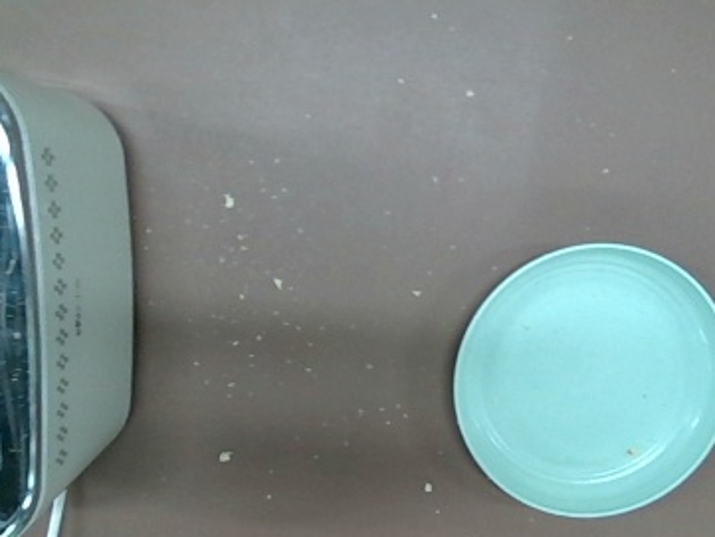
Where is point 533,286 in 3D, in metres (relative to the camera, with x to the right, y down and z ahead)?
(0.124, 0.013, 0.536)

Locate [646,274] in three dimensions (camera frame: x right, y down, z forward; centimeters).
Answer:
(20.3, 0.4, 53.4)

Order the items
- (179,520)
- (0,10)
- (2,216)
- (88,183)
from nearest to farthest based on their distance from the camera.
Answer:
(2,216) → (88,183) → (0,10) → (179,520)

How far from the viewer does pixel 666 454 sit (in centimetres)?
55.0

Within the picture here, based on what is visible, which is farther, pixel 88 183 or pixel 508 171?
pixel 508 171

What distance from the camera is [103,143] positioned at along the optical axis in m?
0.486

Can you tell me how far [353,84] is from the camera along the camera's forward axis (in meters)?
0.532

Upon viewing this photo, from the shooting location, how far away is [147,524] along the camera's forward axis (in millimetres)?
565

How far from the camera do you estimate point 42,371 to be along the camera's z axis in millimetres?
380

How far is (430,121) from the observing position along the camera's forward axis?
53.5 cm

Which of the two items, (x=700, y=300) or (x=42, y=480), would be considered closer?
(x=42, y=480)

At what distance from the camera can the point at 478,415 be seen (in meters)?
0.544

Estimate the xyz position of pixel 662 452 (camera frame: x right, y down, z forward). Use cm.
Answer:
(22.5, 13.6, 55.1)

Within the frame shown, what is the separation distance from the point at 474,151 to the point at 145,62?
231mm

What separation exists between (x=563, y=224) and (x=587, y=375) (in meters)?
0.110

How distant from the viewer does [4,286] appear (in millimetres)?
364

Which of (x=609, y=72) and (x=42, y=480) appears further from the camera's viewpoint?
(x=609, y=72)

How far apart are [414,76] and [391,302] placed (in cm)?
15.6

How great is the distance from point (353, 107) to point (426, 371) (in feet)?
0.631

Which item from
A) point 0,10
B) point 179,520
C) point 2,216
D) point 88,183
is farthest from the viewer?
point 179,520

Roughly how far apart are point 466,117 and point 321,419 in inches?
9.33

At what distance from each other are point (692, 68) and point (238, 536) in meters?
0.467

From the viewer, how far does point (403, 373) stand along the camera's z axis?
0.553m
